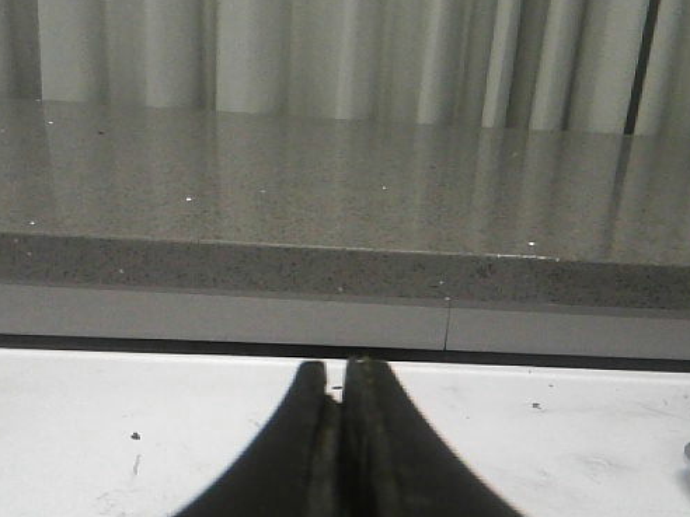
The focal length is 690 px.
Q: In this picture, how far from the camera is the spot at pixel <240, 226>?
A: 55.6 cm.
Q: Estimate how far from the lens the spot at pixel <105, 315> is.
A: 54.7 cm.
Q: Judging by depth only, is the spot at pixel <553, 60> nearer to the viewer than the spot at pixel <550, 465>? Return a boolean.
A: False
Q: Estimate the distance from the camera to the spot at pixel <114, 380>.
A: 50.7 cm.
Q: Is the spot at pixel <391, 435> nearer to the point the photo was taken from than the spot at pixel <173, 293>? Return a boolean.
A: True
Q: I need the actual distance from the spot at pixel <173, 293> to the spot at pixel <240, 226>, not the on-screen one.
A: 7.5 cm.
